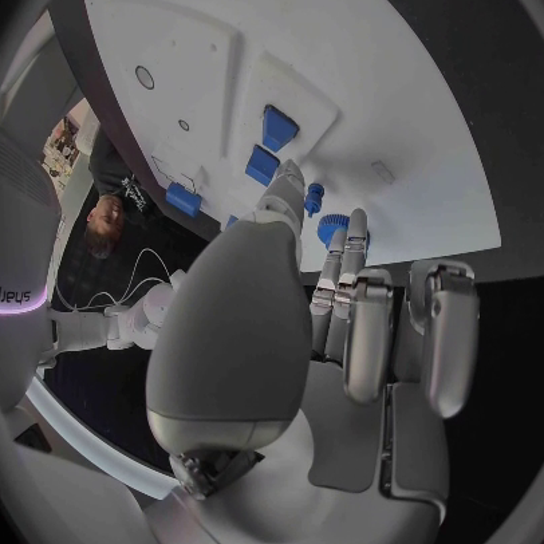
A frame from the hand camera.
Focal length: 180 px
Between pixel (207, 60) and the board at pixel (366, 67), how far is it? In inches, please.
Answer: Around 3.7 inches
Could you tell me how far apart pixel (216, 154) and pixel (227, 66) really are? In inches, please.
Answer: Around 3.4 inches
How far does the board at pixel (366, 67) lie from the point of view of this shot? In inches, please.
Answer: Around 2.3 inches
